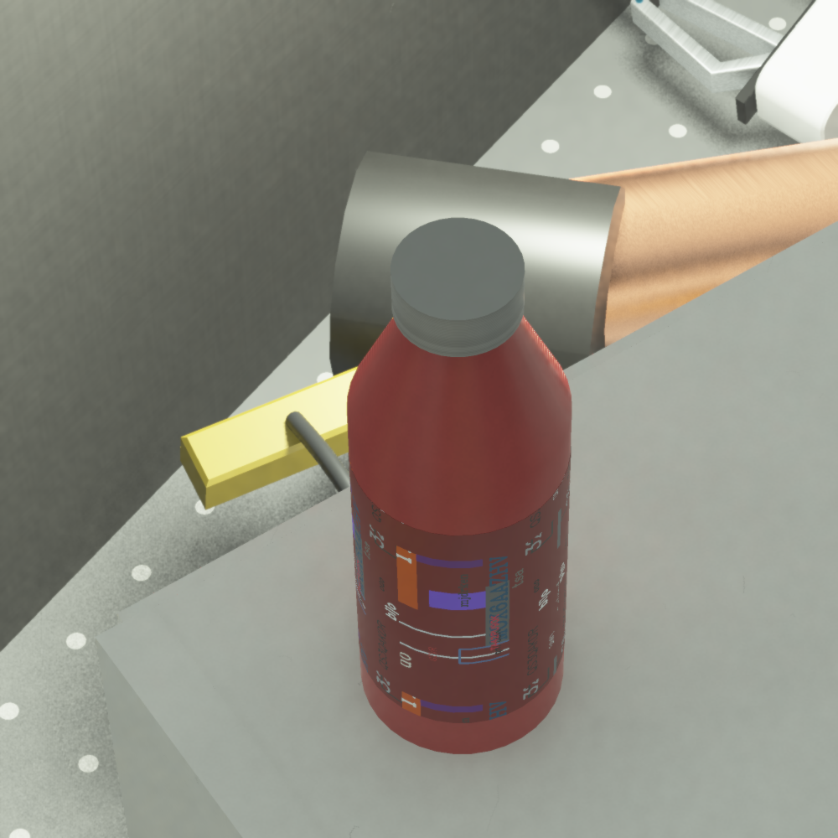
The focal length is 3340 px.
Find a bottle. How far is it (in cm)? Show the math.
Position in the image: (460, 498)
Opposite edges: (350, 485), (569, 485)
Span in the image = 569 - 350 = 219 px
Actual span ≈ 5.2 cm
Distance = focal length * actual span / span in the image = 3340 * 5.2 / 219 = 79.3 cm
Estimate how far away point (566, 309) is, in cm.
135.9
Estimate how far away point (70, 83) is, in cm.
142.6
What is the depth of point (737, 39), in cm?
171.4
